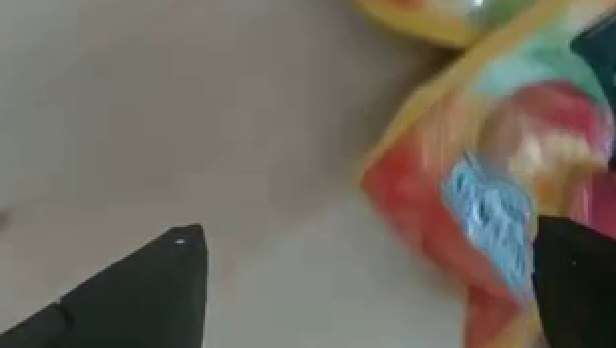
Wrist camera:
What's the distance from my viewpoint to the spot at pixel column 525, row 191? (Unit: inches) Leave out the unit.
4.7

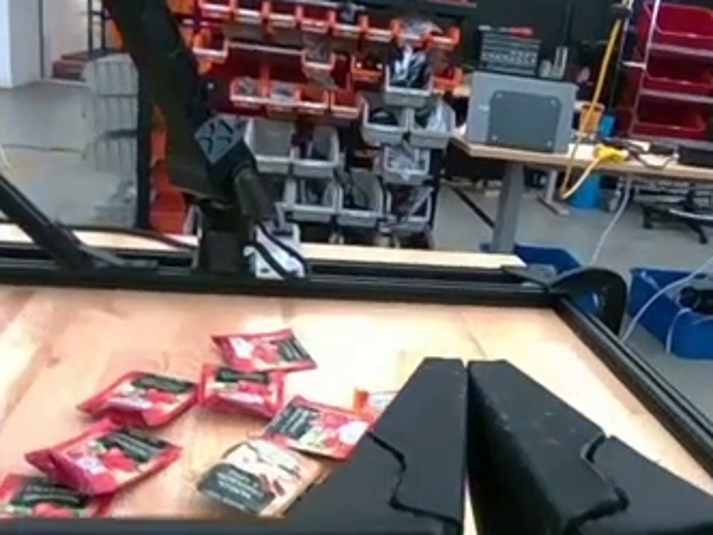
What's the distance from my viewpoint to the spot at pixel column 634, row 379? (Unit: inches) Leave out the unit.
23.7

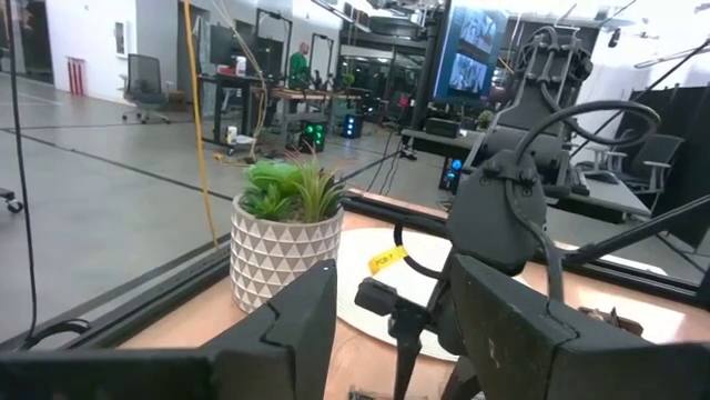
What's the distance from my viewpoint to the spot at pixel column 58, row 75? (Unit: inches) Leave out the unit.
219.9

